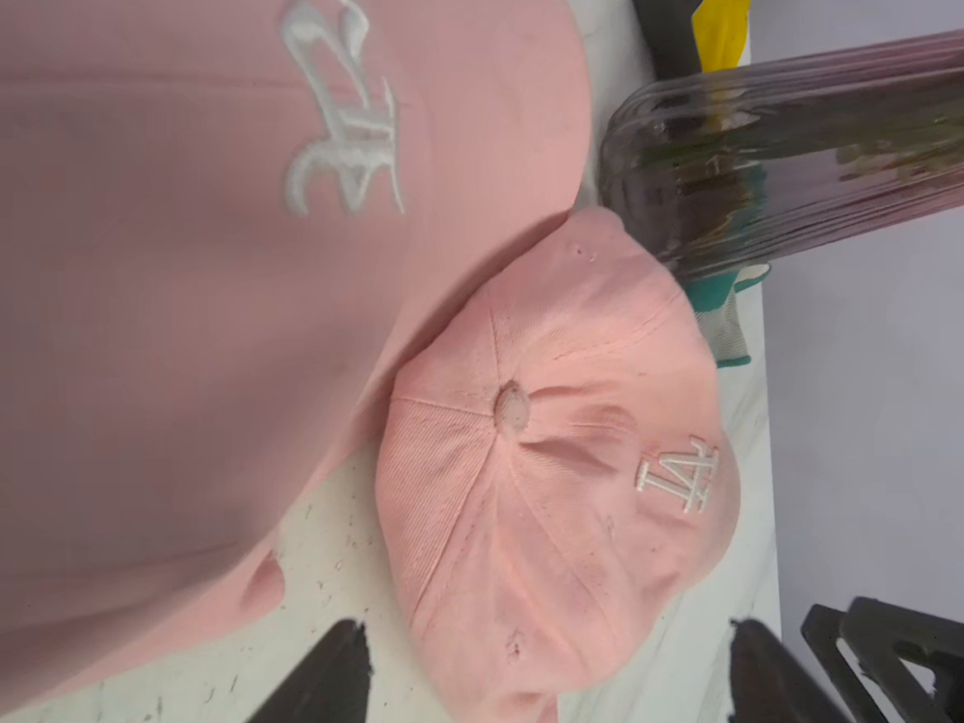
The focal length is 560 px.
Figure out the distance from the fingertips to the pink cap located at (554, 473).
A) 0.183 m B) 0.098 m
B

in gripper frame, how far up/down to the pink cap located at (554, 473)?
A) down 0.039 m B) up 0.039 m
A

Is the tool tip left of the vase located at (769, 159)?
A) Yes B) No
A

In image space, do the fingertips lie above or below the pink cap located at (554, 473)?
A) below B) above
A

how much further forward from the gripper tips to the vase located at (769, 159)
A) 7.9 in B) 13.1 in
A

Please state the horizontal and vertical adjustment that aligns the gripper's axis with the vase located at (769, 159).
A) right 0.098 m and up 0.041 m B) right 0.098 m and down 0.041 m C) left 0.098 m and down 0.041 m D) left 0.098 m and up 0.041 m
A

